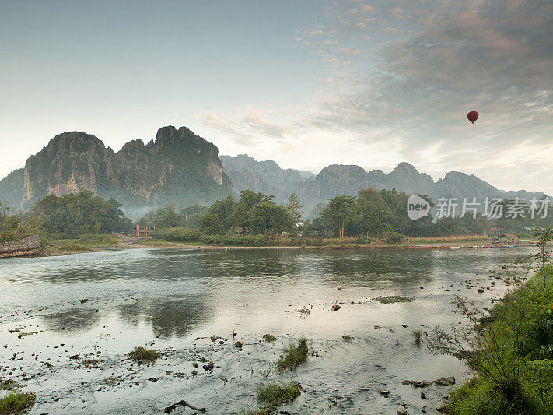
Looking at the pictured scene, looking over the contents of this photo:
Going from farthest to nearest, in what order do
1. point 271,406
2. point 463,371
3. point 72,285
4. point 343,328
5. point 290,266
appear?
1. point 290,266
2. point 72,285
3. point 343,328
4. point 463,371
5. point 271,406

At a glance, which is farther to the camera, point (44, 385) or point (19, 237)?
point (19, 237)

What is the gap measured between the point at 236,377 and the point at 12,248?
71.5 m

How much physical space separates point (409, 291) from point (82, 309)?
2562 centimetres

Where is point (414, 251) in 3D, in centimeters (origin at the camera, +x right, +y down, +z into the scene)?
(3309, 1065, 7795)

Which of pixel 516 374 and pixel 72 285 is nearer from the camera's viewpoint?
pixel 516 374

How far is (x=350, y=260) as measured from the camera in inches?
2193

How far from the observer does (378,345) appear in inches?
587

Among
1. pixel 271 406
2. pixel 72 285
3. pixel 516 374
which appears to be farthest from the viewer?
pixel 72 285

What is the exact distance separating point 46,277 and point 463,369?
1707 inches

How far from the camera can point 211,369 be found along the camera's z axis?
1227 cm

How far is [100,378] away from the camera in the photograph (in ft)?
37.9

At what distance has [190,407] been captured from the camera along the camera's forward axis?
965 centimetres

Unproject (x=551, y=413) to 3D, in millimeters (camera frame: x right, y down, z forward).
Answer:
(5565, 4169, 6614)

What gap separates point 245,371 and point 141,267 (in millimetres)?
42615

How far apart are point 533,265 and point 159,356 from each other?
47.7 metres

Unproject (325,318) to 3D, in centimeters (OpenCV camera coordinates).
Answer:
(298, 679, 1962)

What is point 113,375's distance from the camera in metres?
11.8

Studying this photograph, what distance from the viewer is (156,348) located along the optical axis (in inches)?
570

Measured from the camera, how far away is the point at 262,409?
30.7 ft

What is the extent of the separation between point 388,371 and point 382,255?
55.0 meters

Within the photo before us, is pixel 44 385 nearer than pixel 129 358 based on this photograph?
Yes

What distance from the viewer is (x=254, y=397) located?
10.2 m
